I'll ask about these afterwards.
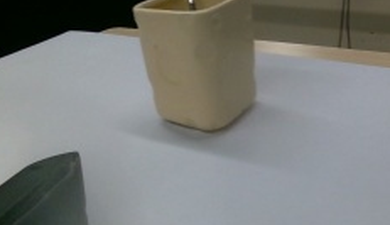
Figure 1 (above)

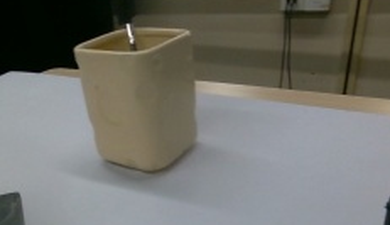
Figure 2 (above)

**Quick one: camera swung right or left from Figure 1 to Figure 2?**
right

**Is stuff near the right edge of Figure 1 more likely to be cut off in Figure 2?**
no

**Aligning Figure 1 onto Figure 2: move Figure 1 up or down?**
down

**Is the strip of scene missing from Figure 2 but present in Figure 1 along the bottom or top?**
bottom

